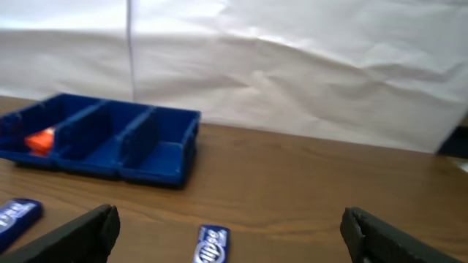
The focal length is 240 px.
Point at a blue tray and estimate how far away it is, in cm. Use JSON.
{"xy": [126, 141], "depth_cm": 37.7}
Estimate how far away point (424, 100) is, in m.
0.569
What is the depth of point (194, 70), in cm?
58.0
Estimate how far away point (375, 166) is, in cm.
53.9
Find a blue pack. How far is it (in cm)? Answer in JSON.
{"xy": [212, 249], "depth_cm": 27.2}
